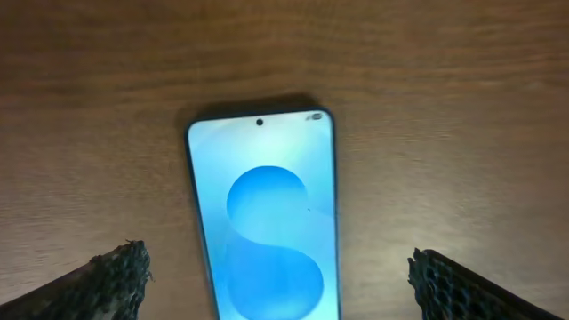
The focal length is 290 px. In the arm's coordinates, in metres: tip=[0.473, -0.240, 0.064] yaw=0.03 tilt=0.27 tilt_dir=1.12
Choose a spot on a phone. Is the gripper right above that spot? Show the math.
Phone: at (261, 158)
Going straight down, the gripper lands at: (269, 199)
Gap right in the image ≈ -0.003 m
Gap up in the image ≈ 0.022 m
Image right, in the arm's axes = (cos(yaw), sin(yaw)) = (cos(0.03), sin(0.03)) = (1.000, 0.030)
Image up, in the arm's axes = (-sin(yaw), cos(yaw)) = (-0.030, 1.000)
Move = gap right × image right + gap up × image up = -0.003 × (1.000, 0.030) + 0.022 × (-0.030, 1.000) = (-0.004, 0.022) m
Goal = tip + move = (0.473, -0.240) + (-0.004, 0.022) = (0.469, -0.218) m
Length of the move = √((-0.004)² + 0.022²) = 0.022 m
Lined up (within 0.02 m)? 0.022 ≥ 0.02, so no
